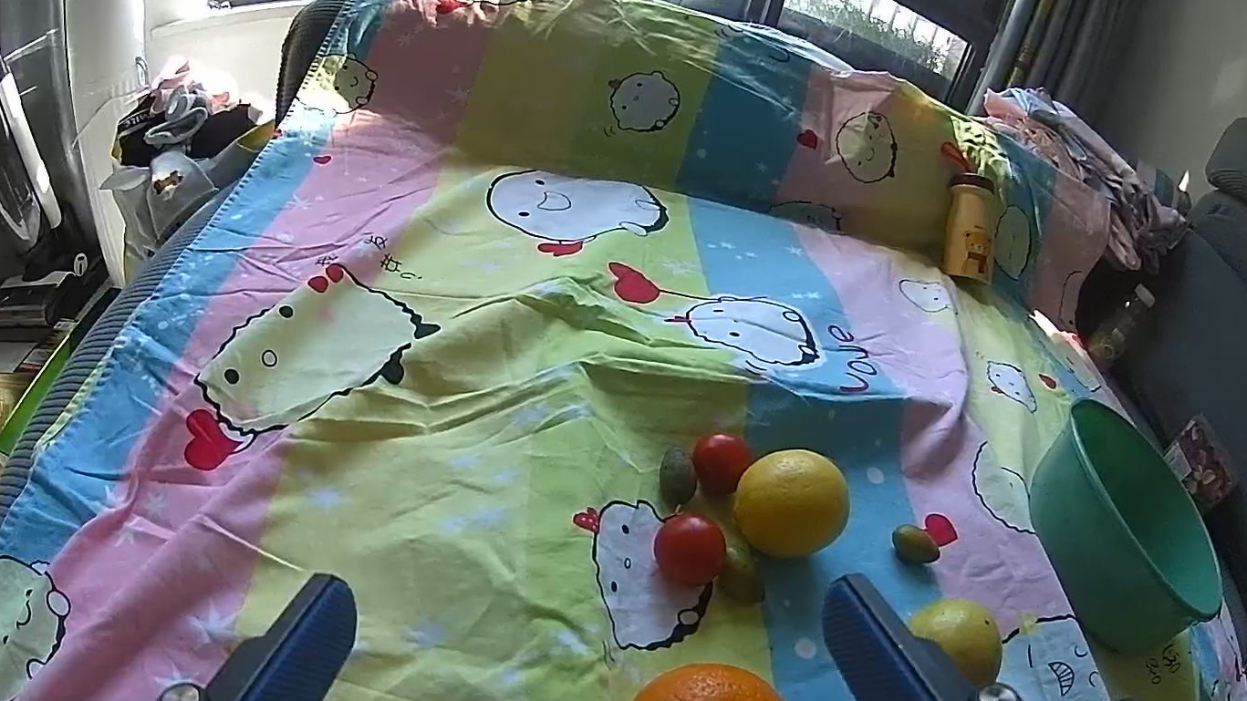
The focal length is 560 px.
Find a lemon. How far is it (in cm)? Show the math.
Position in the image: (788, 492)
Edge pixels: (790, 449), (790, 557)
Apparent size = 557 - 449 = 108 px
True size ≈ 5.1 cm
Depth = focal length × true size / apparent size = 560 × 5.1 / 108 = 26.4 cm
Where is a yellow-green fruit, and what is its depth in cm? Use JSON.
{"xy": [956, 623], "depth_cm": 19.2}
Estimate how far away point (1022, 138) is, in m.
0.624
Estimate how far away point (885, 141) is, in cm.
55.7
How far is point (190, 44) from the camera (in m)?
0.731
